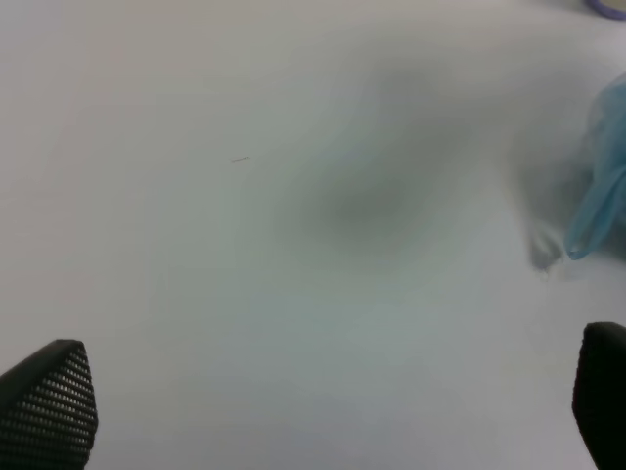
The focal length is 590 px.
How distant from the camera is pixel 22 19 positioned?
1.745 ft

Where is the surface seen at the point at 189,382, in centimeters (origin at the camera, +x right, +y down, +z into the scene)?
(-7.7, 8.8, 36.3)

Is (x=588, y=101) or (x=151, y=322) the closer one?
(x=151, y=322)

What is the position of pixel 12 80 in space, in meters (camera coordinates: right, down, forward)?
(-0.249, -0.127, 0.494)

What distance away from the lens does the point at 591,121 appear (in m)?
0.447

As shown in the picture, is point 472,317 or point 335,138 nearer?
point 472,317

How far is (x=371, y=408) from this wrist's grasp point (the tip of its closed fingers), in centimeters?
24.7

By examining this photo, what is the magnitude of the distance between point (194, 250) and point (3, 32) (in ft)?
0.945

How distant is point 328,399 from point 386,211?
5.56 inches

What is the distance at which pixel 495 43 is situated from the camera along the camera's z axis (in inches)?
20.08

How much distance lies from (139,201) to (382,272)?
7.18 inches

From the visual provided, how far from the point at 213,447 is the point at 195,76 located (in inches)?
11.69

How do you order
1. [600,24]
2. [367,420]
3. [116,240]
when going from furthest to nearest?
[600,24], [116,240], [367,420]

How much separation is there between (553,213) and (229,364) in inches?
9.64

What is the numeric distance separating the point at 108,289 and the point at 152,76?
193 mm

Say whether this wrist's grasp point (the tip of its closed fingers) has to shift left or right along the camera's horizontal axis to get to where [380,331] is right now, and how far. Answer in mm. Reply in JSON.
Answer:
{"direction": "right", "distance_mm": 37}

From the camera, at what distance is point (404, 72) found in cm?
49.4

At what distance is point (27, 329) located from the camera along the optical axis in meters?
0.383

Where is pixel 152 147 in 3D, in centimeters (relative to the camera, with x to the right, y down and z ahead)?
(-12.5, -6.8, 45.8)

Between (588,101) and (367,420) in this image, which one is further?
(588,101)

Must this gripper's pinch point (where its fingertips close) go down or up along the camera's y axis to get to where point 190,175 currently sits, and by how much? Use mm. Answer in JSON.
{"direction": "up", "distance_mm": 73}

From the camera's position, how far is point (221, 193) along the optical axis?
1.427 ft

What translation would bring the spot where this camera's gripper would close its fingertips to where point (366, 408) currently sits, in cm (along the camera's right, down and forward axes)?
(2.6, 7.4, 23.4)

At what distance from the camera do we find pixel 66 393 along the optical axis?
0.109 metres

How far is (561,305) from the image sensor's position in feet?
1.265

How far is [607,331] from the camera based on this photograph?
0.362ft

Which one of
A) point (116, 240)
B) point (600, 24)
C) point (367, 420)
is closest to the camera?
point (367, 420)
